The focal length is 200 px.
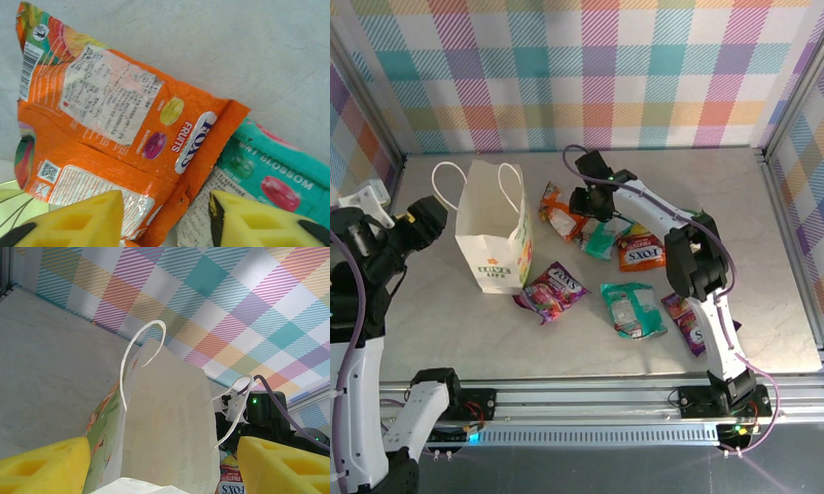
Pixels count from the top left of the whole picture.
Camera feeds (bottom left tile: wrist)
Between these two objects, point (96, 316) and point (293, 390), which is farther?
point (293, 390)

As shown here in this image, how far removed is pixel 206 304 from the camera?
0.60 m

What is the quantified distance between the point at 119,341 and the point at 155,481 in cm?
44.7

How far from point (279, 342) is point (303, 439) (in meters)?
0.45

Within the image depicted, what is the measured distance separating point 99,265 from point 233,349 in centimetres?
50.6

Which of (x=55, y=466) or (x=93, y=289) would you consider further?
(x=93, y=289)

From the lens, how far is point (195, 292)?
22.72 inches

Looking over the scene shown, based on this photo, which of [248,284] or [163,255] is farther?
[248,284]

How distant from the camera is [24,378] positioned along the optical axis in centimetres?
43.6

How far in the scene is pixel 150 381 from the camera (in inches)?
14.87

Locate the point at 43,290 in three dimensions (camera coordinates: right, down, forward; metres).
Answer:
(-0.352, -0.241, 0.592)

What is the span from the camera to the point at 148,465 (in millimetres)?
400

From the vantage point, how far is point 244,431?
0.41 m

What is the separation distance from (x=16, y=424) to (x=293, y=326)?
787mm

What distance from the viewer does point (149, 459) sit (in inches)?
15.92

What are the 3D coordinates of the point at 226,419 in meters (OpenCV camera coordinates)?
(0.145, 0.109, 0.459)

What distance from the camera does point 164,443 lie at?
377 mm

